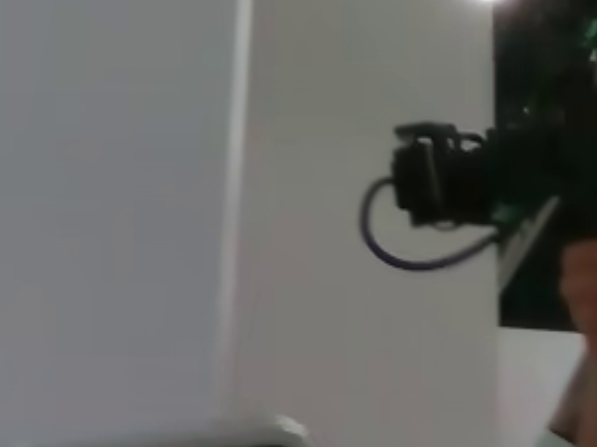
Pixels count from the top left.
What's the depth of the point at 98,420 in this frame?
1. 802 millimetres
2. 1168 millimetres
1
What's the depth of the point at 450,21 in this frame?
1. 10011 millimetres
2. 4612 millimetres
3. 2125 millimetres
3
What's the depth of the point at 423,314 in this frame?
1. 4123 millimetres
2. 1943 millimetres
2
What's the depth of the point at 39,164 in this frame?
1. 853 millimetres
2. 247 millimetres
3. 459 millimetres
1
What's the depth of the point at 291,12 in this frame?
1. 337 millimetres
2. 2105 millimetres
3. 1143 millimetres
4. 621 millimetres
2
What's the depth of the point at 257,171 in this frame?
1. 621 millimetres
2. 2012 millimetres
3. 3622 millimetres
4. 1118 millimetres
2
